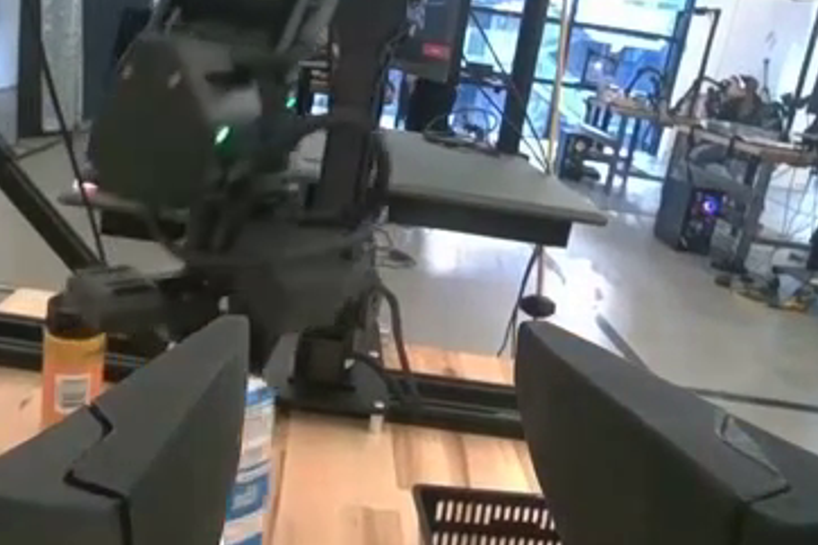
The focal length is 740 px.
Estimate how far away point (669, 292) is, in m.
4.074
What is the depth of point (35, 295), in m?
0.836
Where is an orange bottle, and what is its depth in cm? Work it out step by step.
Pixel: (59, 369)
Opposite edges: (43, 360), (101, 362)
Span in pixels = sqrt((101 - 43)^2 + (362 - 360)^2) = 58 px
True span ≈ 4.4 cm
Depth = focal length * true span / span in pixels = 740 * 4.4 / 58 = 56.1 cm
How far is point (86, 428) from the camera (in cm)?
7.0
